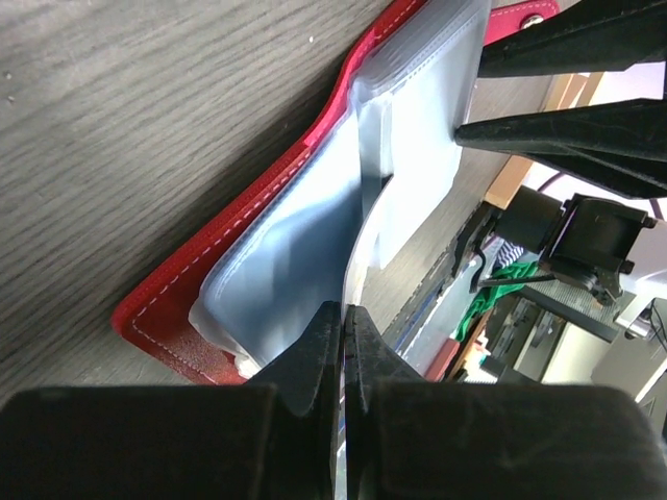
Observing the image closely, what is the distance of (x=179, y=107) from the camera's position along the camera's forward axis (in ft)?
0.274

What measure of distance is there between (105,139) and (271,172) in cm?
4.2

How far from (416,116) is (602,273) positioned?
364 mm

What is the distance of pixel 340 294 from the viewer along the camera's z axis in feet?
0.501

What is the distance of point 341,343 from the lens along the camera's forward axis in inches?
4.18

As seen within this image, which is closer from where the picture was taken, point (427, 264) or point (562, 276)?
point (427, 264)

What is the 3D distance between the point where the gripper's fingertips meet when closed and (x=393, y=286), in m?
0.154

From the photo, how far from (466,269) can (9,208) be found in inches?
20.45

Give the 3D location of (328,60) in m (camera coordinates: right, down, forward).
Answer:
(-0.001, -0.049, 0.116)

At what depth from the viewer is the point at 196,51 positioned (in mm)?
81

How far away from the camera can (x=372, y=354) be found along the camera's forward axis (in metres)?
0.093

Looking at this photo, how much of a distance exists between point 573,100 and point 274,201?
18.00 inches

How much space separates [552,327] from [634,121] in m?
5.278

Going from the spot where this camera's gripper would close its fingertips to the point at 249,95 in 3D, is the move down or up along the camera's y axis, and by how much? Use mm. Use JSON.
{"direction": "up", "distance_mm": 52}

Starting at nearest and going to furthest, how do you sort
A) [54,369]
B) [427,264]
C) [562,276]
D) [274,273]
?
1. [54,369]
2. [274,273]
3. [427,264]
4. [562,276]

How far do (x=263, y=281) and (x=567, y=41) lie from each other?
0.125 metres

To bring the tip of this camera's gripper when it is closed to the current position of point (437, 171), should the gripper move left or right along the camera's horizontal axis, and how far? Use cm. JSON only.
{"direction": "right", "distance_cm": 4.0}

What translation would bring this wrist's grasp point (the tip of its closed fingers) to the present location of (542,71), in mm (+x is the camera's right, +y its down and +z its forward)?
(77, -86, 17)

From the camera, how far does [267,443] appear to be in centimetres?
3.3

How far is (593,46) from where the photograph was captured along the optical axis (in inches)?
5.81

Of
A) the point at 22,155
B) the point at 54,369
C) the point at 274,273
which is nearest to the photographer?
the point at 22,155

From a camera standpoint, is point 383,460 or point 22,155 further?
point 22,155

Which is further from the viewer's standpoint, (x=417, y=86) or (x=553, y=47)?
(x=553, y=47)

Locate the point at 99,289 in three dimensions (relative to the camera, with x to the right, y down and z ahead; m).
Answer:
(-0.045, 0.008, 0.088)

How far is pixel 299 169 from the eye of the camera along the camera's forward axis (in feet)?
0.380

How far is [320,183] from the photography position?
0.404ft

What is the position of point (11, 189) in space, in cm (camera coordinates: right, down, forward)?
(-4.6, -0.9, 6.6)
